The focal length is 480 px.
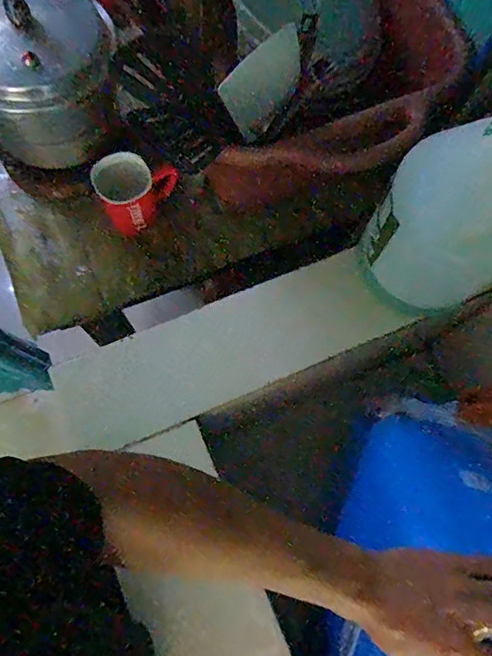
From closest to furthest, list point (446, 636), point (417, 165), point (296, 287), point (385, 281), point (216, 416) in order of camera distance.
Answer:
1. point (446, 636)
2. point (417, 165)
3. point (385, 281)
4. point (216, 416)
5. point (296, 287)

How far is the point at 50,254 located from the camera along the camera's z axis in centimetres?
69.4

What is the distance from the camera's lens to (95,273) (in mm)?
699

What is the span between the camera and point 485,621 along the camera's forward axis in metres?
0.338

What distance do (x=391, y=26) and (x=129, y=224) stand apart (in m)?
0.449

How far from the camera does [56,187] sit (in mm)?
664

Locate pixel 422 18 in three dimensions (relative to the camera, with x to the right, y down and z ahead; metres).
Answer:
(0.239, -0.420, 0.651)

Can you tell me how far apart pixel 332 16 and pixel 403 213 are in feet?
1.161

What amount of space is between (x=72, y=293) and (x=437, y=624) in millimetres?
592

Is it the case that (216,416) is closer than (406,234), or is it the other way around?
(406,234)

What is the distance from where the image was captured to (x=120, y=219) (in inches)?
25.87

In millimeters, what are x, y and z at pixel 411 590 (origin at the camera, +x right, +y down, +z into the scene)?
(126, 200, 365)

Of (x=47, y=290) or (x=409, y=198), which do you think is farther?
(x=47, y=290)

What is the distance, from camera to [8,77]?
1.883 ft

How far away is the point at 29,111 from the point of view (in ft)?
1.872

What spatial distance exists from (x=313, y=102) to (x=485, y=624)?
0.627 meters

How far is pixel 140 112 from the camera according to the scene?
0.641m

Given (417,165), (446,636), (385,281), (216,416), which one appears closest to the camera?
(446,636)

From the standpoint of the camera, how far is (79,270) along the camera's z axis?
69.3 centimetres

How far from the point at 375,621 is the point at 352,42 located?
2.234 feet

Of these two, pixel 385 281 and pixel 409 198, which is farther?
pixel 385 281

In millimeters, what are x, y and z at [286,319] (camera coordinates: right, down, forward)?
(55, -11, 649)

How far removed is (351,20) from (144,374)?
0.555 metres
